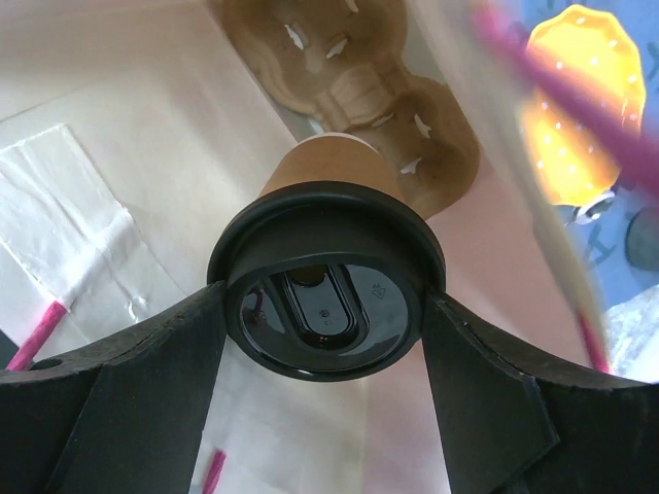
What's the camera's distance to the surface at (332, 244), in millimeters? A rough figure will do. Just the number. 125
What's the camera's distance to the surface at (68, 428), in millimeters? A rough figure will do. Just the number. 62
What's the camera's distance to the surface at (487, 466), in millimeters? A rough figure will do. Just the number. 82
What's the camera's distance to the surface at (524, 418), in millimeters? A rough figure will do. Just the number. 66
